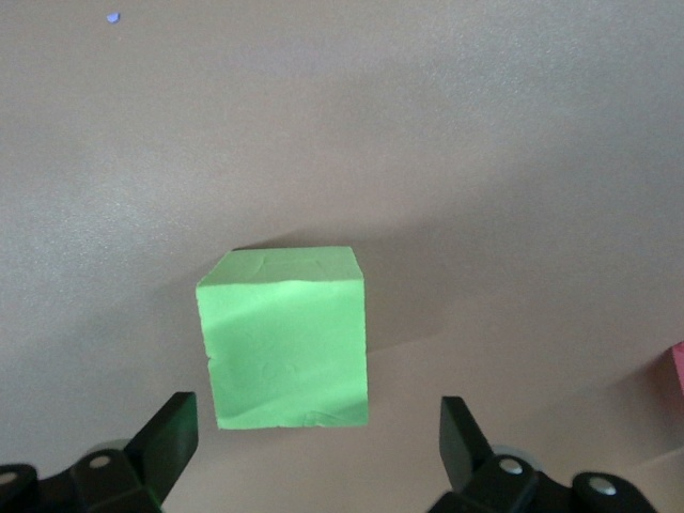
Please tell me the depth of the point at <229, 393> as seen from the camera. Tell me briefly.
Estimated at 157 millimeters.

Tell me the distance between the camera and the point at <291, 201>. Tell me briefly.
About 200 millimeters from the camera.

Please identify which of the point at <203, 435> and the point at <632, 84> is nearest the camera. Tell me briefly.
Closer: the point at <632, 84>

